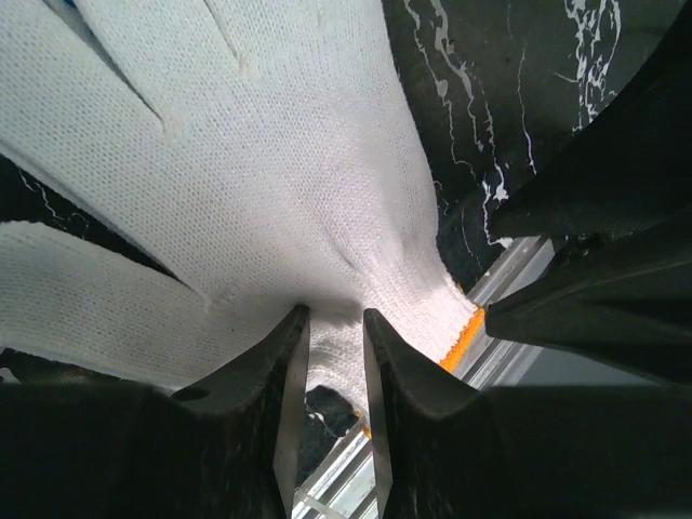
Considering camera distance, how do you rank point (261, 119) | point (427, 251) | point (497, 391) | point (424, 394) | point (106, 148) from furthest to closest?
point (427, 251), point (261, 119), point (106, 148), point (424, 394), point (497, 391)

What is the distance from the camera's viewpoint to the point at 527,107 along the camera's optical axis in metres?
0.214

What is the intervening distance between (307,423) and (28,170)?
0.137m

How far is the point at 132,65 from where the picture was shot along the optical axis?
4.02 inches

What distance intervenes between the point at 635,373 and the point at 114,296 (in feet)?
0.507

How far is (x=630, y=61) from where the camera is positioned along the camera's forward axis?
0.862 ft

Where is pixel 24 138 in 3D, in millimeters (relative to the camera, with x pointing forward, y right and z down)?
(95, -71, -28)

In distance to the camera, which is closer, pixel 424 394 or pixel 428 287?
pixel 424 394

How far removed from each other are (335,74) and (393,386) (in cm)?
10.1

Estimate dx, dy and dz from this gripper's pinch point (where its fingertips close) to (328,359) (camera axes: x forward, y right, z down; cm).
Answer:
(0.3, -0.3, 1.6)

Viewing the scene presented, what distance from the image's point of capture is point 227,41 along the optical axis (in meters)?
0.114

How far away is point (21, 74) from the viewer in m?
0.091

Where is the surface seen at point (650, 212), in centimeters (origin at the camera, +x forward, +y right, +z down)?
(15.8, 11.8, -1.9)

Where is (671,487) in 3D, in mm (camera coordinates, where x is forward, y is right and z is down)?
(29, 23, 16)

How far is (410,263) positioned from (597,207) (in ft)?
0.251

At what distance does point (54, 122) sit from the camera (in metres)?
0.097

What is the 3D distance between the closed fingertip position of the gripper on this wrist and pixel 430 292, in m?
0.044

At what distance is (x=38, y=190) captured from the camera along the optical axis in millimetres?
107

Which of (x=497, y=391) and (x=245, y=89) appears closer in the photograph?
(x=497, y=391)

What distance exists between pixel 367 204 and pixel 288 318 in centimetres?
4.8

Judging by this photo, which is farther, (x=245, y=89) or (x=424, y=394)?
(x=245, y=89)

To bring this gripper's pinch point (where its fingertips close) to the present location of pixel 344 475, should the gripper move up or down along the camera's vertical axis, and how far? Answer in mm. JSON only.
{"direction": "down", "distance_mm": 85}

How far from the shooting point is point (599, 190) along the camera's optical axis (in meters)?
0.159

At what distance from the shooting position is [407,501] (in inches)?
2.68

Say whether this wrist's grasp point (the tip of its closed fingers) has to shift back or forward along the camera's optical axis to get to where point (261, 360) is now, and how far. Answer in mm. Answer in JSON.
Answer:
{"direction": "back", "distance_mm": 55}

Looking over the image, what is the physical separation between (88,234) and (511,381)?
0.258 meters

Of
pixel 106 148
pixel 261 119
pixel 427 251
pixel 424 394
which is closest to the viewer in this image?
pixel 424 394
